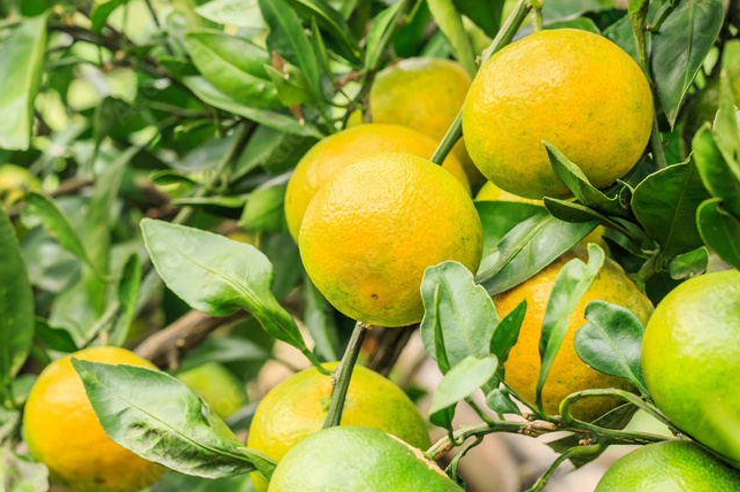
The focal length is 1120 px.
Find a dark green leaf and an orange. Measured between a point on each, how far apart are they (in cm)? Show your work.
Dark green leaf: pixel (161, 419), depth: about 37.5 cm
Orange: pixel (557, 112), depth: about 34.9 cm
Offset across the image: about 16.0 cm
Depth offset = 37.5 - 34.9 = 2.6 cm
Straight-line distance = sqrt(offset across the image^2 + depth offset^2) = sqrt(16.0^2 + 2.6^2) = 16.2 cm
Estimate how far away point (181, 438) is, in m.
0.373
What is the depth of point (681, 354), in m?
0.310
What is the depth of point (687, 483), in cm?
31.7
